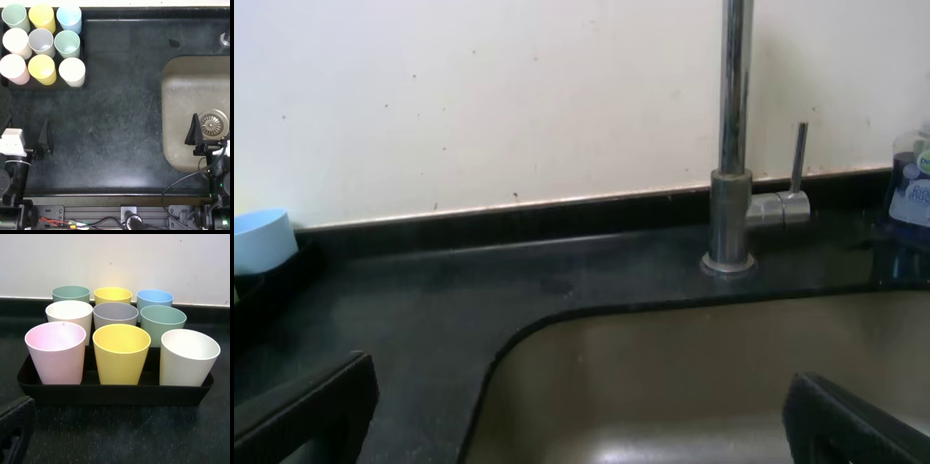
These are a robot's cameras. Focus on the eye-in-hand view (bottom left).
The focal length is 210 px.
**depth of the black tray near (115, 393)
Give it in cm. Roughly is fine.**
27cm

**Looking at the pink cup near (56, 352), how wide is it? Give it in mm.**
66mm

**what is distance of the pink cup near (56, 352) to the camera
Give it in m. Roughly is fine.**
0.24m

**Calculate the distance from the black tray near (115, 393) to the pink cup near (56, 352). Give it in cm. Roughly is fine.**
9cm

